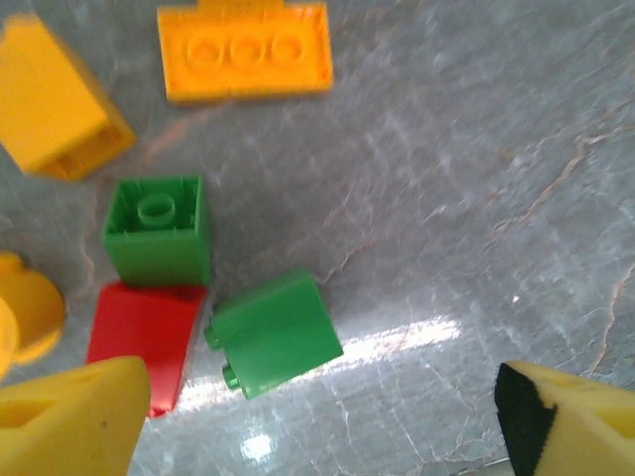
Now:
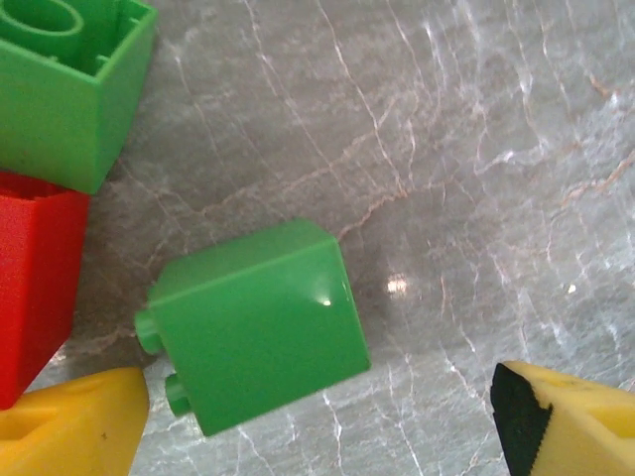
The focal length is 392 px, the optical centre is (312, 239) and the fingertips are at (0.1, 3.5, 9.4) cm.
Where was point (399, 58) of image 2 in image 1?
[352, 158]
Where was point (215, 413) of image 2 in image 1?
[251, 385]
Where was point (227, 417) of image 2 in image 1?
[258, 388]
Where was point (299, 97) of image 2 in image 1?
[291, 192]
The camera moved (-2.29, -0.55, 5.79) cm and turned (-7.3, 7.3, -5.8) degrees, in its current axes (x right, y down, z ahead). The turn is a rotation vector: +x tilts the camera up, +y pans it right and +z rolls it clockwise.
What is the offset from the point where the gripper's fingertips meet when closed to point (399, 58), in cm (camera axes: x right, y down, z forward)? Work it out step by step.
In image 1: (352, 158)
Lens distortion: small
Corrected for the turn = (352, 158) rotated by (7.3, -7.3, 5.8) degrees = (313, 107)
Parallax in x = 313 - 399 = -86 px
Pixels from centre = 313 - 312 = 1 px
Depth = (focal length × move right - pixels from centre × move ahead) / parallax = (392 × (-2.29) - 1 × 5.79) / (-86) = (-897.68 - 5.79) / (-86) = -903.47 / (-86) = 10.5 cm
Right of the camera = (x - centre x) × depth / focal length = (399 - 312) × 10.5 / 392 = 2.3 cm
Down from the camera = (y - centre y) × depth / focal length = (58 - 239) × 10.5 / 392 = -4.8 cm
From the fingertips = (right, down, depth) - fingertips = (2.3, -4.8, 10.5) - (0.1, 3.5, 9.4) = (2.2, -8.3, 1.1) cm
Is that point where the fingertips would close? no
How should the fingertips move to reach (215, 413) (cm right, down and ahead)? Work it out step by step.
In image 1: (251, 385)
Lens distortion: small
Corrected for the turn = (251, 385) rotated by (7.3, -7.3, 5.8) degrees = (190, 325)
Parallax in y = 325 - 413 = -88 px
Pixels from centre = 325 - 239 = 86 px
Depth = (focal length × move down - pixels from centre × move ahead) / parallax = (392 × (-0.55) - 86 × 5.79) / (-88) = (-215.6 - 497.94) / (-88) = -713.54 / (-88) = 8.1 cm
Right of the camera = (x - centre x) × depth / focal length = (215 - 312) × 8.1 / 392 = -2.0 cm
Down from the camera = (y - centre y) × depth / focal length = (413 - 239) × 8.1 / 392 = 3.6 cm
From the fingertips = (right, down, depth) - fingertips = (-2.0, 3.6, 8.1) - (0.1, 3.5, 9.4) = (-2.1, 0.1, -1.3) cm
Is that point where the fingertips would close? maybe
